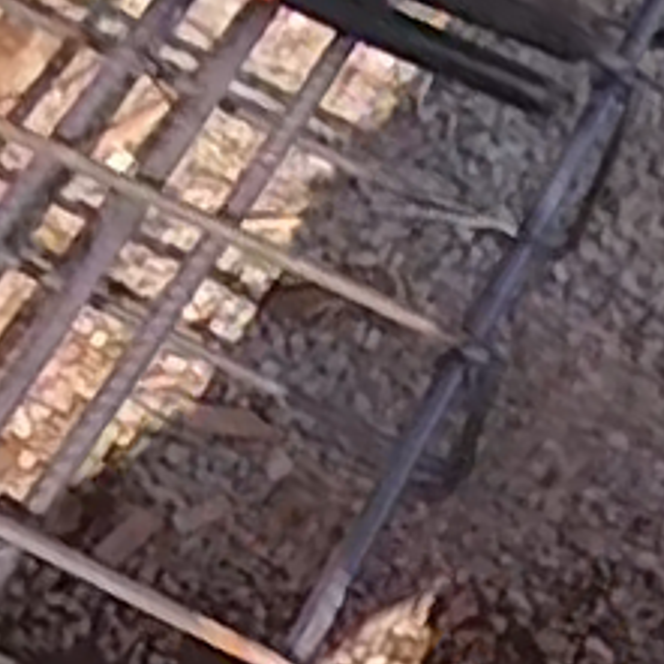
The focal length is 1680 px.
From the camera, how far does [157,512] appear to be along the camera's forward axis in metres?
0.75

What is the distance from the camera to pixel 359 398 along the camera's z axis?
0.78m

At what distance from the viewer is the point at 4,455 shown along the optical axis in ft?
2.52

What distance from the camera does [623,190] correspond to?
32.71 inches

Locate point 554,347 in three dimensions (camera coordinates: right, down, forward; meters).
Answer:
(0.105, 0.007, 0.790)

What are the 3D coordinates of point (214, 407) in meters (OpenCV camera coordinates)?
(-0.054, 0.034, 0.771)

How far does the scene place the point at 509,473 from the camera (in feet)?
2.49

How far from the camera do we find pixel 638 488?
2.489 ft

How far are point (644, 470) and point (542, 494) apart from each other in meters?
0.05

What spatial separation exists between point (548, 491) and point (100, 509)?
7.89 inches

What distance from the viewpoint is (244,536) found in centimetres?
74.4

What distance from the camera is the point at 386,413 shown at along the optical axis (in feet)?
2.56

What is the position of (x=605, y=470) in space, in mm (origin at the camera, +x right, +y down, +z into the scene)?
(124, 63, 761)

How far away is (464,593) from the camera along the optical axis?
2.410ft
